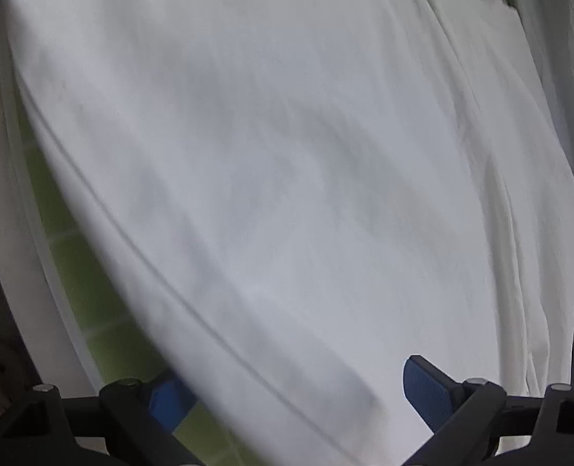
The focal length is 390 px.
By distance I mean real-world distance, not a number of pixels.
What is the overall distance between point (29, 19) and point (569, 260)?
22.47 inches

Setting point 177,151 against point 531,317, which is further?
point 531,317

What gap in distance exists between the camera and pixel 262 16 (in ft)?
0.666

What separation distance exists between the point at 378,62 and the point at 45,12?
8.63 inches

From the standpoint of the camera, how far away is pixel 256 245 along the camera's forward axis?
0.183 metres

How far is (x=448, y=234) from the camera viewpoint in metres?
0.274

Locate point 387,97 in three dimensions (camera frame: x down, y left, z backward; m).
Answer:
(-0.098, -0.071, -0.261)

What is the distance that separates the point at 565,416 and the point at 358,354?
0.473 feet

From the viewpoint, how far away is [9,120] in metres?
0.124

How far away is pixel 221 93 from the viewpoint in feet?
0.602

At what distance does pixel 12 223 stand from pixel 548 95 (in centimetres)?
68.5

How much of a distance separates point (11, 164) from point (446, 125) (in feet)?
1.025

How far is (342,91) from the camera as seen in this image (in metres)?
0.234

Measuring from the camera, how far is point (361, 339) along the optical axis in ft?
0.707

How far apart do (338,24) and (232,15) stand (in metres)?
0.084

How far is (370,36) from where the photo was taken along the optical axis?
258 millimetres

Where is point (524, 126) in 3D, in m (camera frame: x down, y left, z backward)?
(-0.135, -0.281, -0.390)

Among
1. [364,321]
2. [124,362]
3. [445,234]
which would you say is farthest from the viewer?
[445,234]

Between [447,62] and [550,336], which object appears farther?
[550,336]

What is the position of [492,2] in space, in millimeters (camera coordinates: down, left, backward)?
(-320, -269, -403)

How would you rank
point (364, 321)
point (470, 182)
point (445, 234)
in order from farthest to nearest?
point (470, 182), point (445, 234), point (364, 321)

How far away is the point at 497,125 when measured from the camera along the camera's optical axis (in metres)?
0.365

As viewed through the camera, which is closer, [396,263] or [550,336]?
[396,263]
